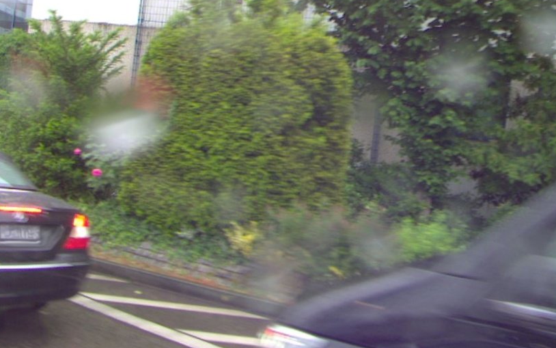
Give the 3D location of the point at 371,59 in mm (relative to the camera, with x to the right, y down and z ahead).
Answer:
(1960, -2321, 14147)

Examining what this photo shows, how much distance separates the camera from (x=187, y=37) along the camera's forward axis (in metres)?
8.89

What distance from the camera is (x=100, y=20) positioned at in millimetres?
20270

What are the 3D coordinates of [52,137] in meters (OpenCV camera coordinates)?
(-3.52, -0.56, 10.59)

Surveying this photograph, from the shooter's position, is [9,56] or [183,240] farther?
[9,56]

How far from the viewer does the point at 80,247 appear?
535cm

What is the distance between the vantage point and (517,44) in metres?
13.1

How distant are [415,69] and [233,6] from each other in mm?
5107

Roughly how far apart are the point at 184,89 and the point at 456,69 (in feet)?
25.6

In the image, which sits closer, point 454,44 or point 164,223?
point 164,223

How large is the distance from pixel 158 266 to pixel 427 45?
7.32 meters

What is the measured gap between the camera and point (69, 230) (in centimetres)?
531

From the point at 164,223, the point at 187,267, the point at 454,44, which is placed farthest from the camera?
the point at 454,44

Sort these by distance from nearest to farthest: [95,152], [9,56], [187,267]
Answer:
[187,267] → [95,152] → [9,56]

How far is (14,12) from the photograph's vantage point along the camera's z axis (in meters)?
33.5

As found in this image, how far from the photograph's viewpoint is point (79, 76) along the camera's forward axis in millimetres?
11740

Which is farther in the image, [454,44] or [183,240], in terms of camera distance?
[454,44]

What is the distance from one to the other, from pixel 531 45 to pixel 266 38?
722 centimetres

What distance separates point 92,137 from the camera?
9574 millimetres

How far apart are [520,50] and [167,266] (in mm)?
8242

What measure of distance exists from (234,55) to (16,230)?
413 cm

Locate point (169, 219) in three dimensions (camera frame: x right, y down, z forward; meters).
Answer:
(-1.42, 0.56, 8.77)

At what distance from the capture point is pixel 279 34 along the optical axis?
8.57 meters
